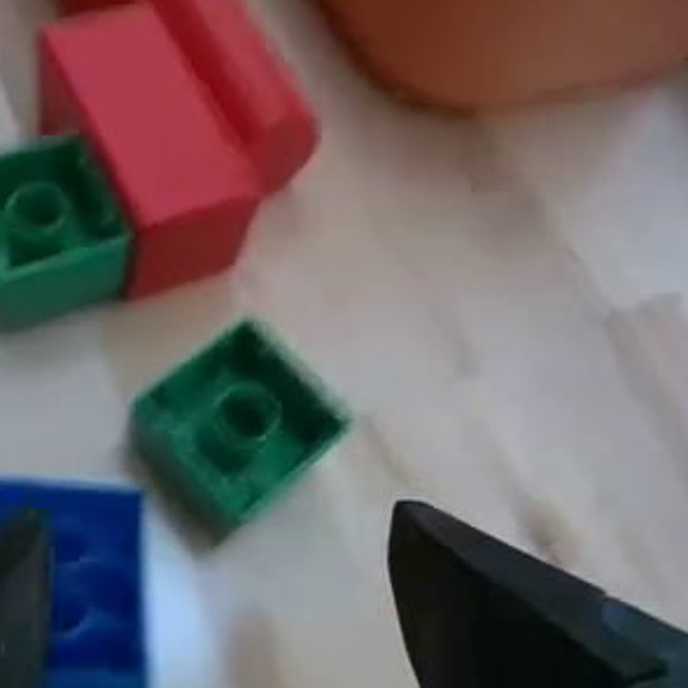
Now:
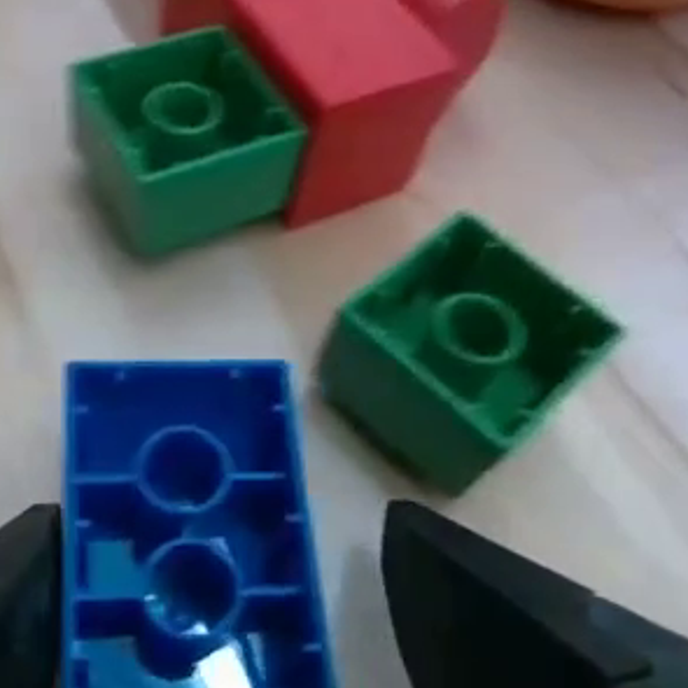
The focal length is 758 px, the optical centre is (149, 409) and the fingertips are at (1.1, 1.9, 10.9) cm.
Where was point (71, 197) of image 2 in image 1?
out of view
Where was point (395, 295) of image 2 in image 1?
[185, 385]
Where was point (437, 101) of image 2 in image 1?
[246, 213]
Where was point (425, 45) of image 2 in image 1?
[234, 171]
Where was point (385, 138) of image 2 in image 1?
[204, 239]
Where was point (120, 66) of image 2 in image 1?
out of view
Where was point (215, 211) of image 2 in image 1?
[62, 295]
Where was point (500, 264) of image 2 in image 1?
[269, 364]
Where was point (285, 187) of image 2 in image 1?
[121, 276]
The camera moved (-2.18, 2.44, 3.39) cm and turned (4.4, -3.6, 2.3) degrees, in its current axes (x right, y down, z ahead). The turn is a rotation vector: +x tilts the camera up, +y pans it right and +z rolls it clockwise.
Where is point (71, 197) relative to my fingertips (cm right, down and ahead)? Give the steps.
In image 1: out of view, so can't triangulate
Estimated depth ≈ 15.3 cm
Right of the camera = (x - centre x) * depth / focal length = (71 - 149) * 15.3 / 758 = -1.6 cm
Down from the camera = (y - centre y) * depth / focal length = (197 - 409) * 15.3 / 758 = -4.3 cm
Offset = (right, down, depth) - fingertips = (-1.6, -4.3, 15.3) - (1.1, 1.9, 10.9) = (-2.7, -6.2, 4.4) cm
Would closing now pinch that exact spot? no
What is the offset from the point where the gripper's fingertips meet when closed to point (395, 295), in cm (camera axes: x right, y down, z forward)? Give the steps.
In image 1: (185, 385)
Lens distortion: small
With the camera's turn undone = (185, 385) rotated by (-4.4, 3.6, -2.3) degrees = (233, 441)
Parallax in x = 233 - 395 = -162 px
Pixels from centre = 233 - 149 = 84 px
Depth = (focal length * move right - pixels from centre * move ahead) / parallax = (758 * (-2.18) - 84 * 3.39) / (-162) = (-1652.44 - 284.76) / (-162) = -1937.2 / (-162) = 12.0 cm
Right of the camera = (x - centre x) * depth / focal length = (395 - 149) * 12.0 / 758 = 3.9 cm
Down from the camera = (y - centre y) * depth / focal length = (295 - 409) * 12.0 / 758 = -1.8 cm
Offset = (right, down, depth) - fingertips = (3.9, -1.8, 12.0) - (1.1, 1.9, 10.9) = (2.8, -3.7, 1.1) cm
Would closing now pinch that exact spot? no
